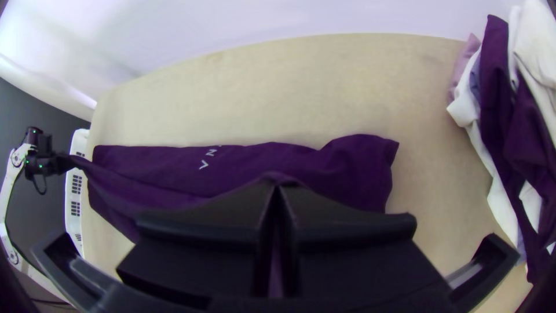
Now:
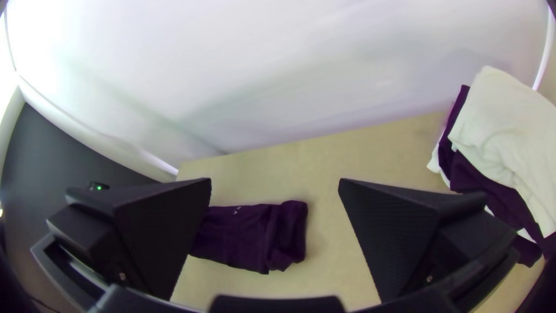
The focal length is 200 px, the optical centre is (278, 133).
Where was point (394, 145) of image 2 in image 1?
[385, 66]
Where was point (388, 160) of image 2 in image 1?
[375, 88]
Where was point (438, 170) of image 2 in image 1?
[470, 118]
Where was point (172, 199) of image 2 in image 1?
on the gripper
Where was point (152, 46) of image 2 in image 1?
out of view
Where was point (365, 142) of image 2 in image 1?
[334, 54]
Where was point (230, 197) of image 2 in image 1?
[131, 135]
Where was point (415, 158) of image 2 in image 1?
[421, 93]
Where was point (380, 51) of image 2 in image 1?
out of view
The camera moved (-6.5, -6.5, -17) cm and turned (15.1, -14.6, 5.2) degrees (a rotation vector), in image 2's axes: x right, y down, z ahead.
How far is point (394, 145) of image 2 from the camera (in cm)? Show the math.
In image 1: (385, 66)
Lens distortion: too large to triangulate
Depth ≈ 34.3 cm
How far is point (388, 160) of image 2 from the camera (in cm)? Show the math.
In image 1: (375, 88)
Lens distortion: too large to triangulate
Depth ≈ 33.8 cm
